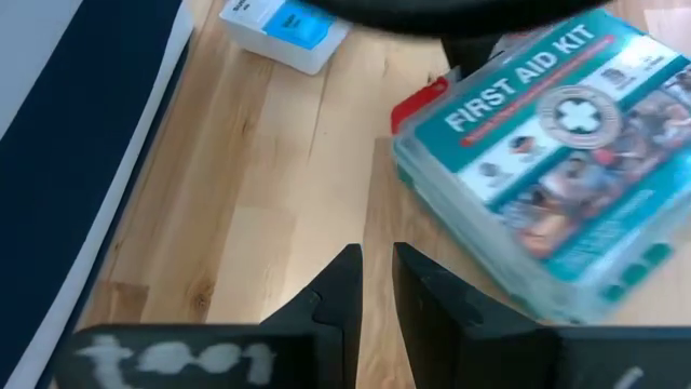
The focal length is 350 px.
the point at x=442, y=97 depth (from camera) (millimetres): 180
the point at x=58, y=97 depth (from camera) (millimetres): 184
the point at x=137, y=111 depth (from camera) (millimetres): 242
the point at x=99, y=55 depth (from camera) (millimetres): 207
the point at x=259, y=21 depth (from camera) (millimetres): 251
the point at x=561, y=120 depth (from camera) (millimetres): 162
